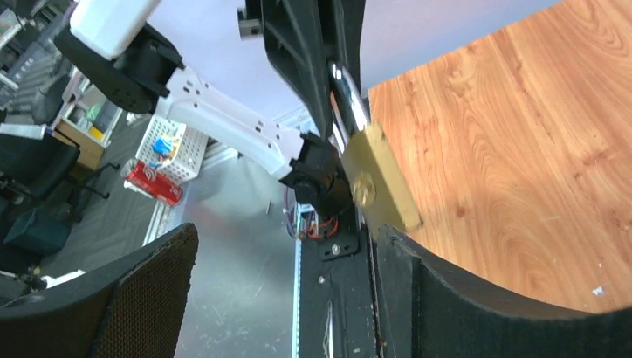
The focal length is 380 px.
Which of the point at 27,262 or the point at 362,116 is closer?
the point at 362,116

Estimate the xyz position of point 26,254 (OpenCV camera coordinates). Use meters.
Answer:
(-2.561, 0.669, 3.195)

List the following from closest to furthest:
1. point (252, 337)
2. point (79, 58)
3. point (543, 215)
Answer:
point (79, 58), point (543, 215), point (252, 337)

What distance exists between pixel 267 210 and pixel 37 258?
11.669ft

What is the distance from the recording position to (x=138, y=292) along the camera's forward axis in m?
0.09

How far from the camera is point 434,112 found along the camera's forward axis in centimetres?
65.2

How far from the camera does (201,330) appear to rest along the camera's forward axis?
64.7 cm

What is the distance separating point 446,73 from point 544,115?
0.20 meters

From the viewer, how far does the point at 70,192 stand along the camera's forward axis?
3.50 meters

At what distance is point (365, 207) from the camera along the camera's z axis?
186mm

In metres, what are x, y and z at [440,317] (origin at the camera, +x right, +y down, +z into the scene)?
(0.027, 0.030, 0.082)

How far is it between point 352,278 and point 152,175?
1.830ft

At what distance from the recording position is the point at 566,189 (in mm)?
466

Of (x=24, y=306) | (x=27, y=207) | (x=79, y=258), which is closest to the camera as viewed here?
(x=24, y=306)

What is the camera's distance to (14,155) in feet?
10.40

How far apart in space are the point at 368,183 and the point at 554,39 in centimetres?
59.6

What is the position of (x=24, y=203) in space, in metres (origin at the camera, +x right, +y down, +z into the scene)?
(-3.030, 0.259, 3.751)

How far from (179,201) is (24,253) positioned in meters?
3.22

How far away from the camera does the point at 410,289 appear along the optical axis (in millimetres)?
103

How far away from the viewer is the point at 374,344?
0.48 m

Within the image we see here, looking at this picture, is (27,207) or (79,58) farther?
(27,207)

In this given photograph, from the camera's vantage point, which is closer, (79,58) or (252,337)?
(79,58)

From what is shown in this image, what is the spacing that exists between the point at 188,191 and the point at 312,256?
1.513 feet
